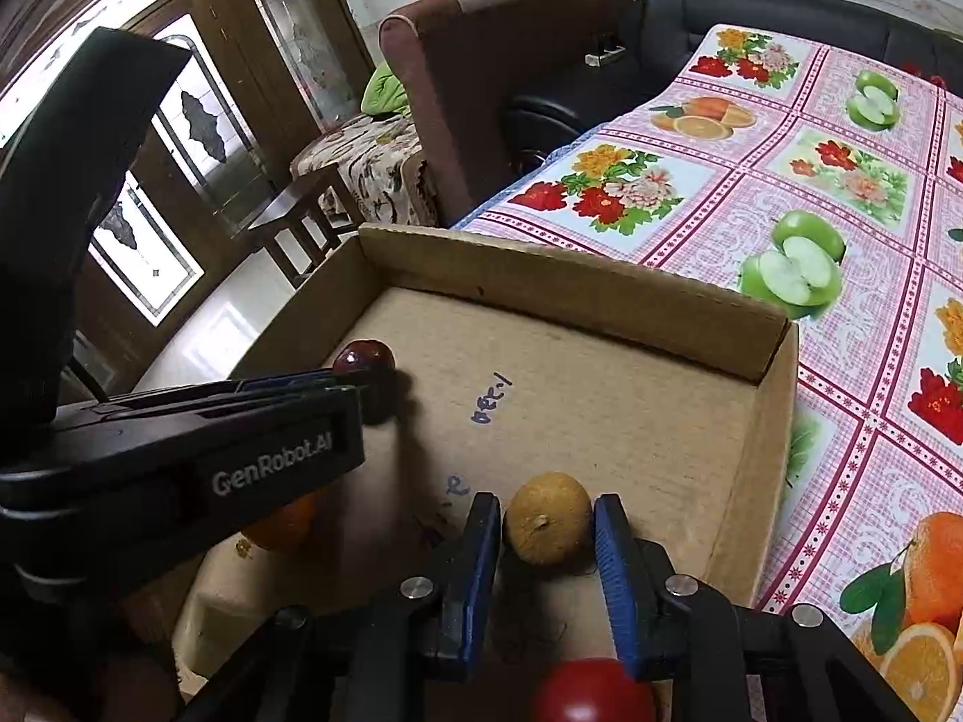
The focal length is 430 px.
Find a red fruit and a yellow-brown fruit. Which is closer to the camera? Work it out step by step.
Red fruit: pixel (592, 711), depth ≈ 8.0 cm
Yellow-brown fruit: pixel (548, 529), depth ≈ 11.2 cm
Depths: 8.0 < 11.2
Answer: red fruit
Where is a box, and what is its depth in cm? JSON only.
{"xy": [563, 273], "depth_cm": 15.6}
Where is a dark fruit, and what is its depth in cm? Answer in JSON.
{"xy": [367, 362], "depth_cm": 15.5}
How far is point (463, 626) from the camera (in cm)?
6.7
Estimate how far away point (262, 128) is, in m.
1.89
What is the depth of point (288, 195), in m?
1.33
